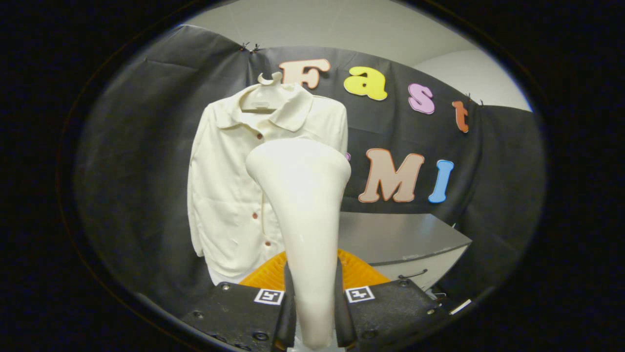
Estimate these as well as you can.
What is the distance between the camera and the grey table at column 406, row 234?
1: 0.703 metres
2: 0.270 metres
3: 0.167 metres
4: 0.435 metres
4
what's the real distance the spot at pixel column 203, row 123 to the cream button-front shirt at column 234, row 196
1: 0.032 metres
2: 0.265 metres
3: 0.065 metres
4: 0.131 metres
2
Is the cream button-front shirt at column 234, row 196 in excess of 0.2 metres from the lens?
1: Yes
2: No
1
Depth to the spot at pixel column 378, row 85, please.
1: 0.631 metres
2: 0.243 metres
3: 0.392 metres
1
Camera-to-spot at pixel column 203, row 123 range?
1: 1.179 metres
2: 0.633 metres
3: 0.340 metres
3
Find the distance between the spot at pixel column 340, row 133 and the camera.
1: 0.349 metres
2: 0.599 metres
1
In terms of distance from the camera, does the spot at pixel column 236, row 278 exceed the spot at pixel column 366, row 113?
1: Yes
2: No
2
